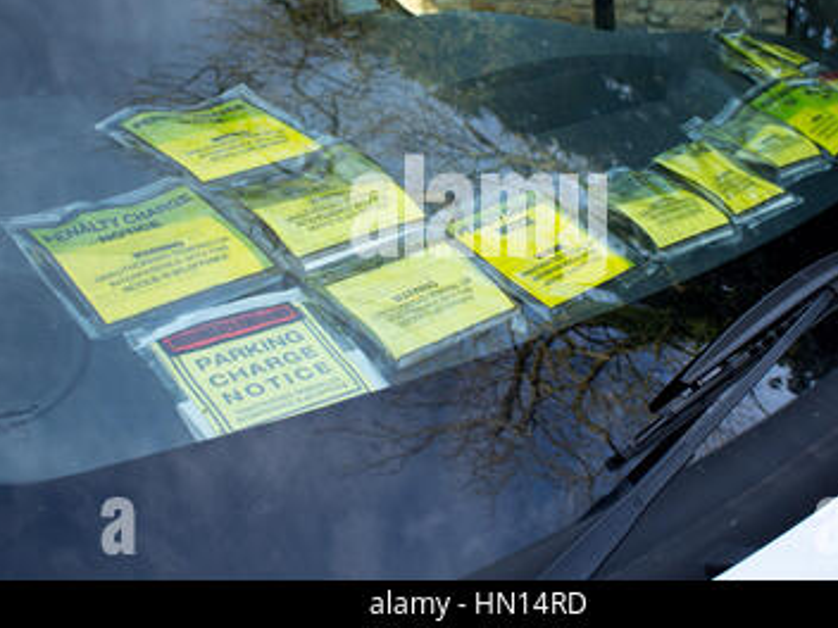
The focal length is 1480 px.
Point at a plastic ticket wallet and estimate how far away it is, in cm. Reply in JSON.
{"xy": [139, 255], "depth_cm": 95.1}
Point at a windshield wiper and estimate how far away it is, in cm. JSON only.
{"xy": [724, 384], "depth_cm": 94.9}
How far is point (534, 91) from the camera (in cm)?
119.9
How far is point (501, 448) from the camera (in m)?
0.902
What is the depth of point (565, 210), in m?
1.058
